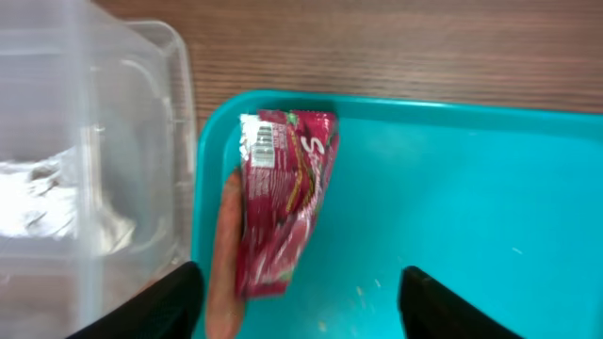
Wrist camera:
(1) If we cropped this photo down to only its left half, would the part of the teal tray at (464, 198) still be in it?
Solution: no
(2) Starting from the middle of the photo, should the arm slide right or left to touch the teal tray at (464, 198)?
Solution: right
